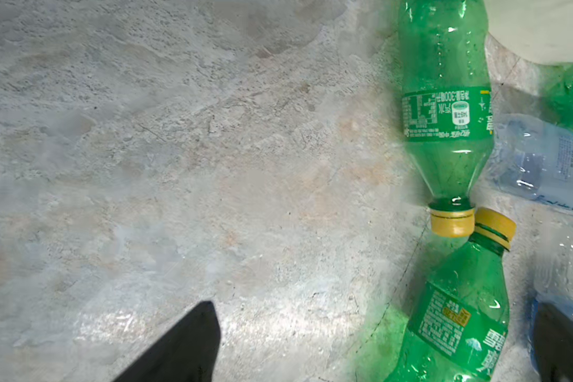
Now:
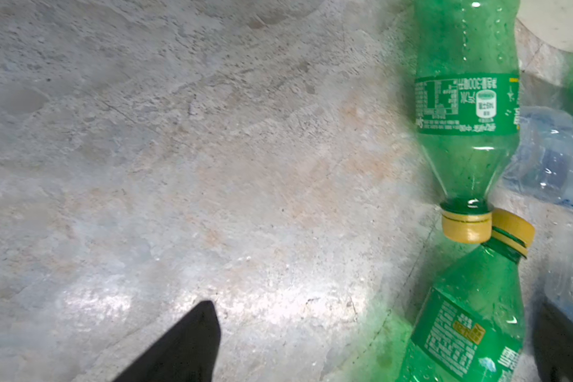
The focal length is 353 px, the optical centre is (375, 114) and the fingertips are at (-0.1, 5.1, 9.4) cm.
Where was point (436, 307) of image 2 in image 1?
[428, 297]
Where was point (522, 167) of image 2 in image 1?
[501, 168]
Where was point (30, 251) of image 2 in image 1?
[80, 251]
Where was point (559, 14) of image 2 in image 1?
[527, 33]
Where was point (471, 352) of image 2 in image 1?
[459, 334]
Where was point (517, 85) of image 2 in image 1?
[490, 96]
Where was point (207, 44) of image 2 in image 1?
[222, 73]
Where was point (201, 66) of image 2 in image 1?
[218, 91]
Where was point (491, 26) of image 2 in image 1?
[463, 47]
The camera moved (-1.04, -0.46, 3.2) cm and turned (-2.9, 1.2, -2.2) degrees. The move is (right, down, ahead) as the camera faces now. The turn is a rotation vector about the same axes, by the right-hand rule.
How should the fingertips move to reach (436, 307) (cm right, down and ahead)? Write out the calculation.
Match in image 1: (428, 297)
Lens distortion: small
Corrected for the turn = (428, 297) rotated by (2.9, -1.2, 2.2) degrees = (413, 276)
Parallax in y = 276 - 307 = -31 px
Pixels from centre = 276 - 114 = 162 px
Depth = (focal length * move down - pixels from centre * move ahead) / parallax = (353 * (-0.46) - 162 * 3.2) / (-31) = (-162.38 - 518.4) / (-31) = -680.78 / (-31) = 22.0 cm
Right of the camera: about 3.8 cm
Down from the camera: about 11.3 cm
Offset = (right, down, depth) - fingertips = (3.8, 11.3, 22.0) - (-0.1, 5.1, 9.4) = (3.9, 6.2, 12.6) cm
Would the fingertips close on that exact spot? no
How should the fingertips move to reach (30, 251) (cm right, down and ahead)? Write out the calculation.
Match in image 1: (80, 251)
Lens distortion: small
Corrected for the turn = (80, 251) rotated by (2.9, -1.2, 2.2) degrees = (68, 222)
Parallax in x = 68 - 30 = 38 px
Pixels from centre = 68 - 375 = -307 px
Depth = (focal length * move right - pixels from centre * move ahead) / parallax = (353 * (-1.04) - (-307) * 3.2) / 38 = (-367.12 - (-982.4)) / 38 = 615.28 / 38 = 16.2 cm
Right of the camera: about -15.9 cm
Down from the camera: about 5.9 cm
Offset = (right, down, depth) - fingertips = (-15.9, 5.9, 16.2) - (-0.1, 5.1, 9.4) = (-15.8, 0.8, 6.8) cm
Would the fingertips close on that exact spot? no
